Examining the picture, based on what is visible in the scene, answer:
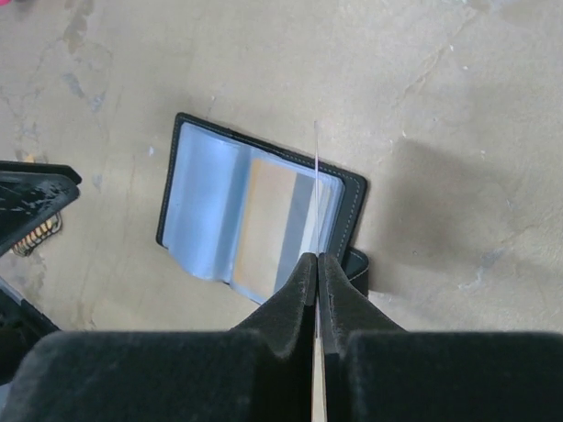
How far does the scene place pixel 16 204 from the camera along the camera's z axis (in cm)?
20.0

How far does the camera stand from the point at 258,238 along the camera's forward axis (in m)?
0.256

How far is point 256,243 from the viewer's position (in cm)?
25.8

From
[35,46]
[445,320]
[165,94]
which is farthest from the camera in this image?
[35,46]

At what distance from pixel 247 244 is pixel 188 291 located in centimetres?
8.2

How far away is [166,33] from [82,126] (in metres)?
0.137

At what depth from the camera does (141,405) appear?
3.2cm

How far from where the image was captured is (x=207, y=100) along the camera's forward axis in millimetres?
285

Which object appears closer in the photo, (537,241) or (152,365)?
(152,365)

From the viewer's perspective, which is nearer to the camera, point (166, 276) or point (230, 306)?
point (230, 306)

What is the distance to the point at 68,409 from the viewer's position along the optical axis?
0.032 meters

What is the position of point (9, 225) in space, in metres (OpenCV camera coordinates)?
(-0.128, 0.007, 0.200)

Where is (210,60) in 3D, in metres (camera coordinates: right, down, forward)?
(-0.048, -0.103, 0.279)

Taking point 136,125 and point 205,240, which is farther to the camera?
point 136,125

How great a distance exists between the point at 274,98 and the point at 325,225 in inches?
3.41

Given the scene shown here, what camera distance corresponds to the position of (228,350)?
0.034 meters

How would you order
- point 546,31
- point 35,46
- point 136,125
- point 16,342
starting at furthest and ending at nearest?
1. point 16,342
2. point 35,46
3. point 136,125
4. point 546,31

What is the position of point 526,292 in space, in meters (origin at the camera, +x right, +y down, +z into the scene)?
(0.113, 0.037, 0.172)

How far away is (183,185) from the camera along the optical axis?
0.959 ft

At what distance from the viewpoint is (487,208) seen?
0.591ft

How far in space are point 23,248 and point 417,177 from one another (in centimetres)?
45.2

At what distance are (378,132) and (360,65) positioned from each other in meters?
0.038
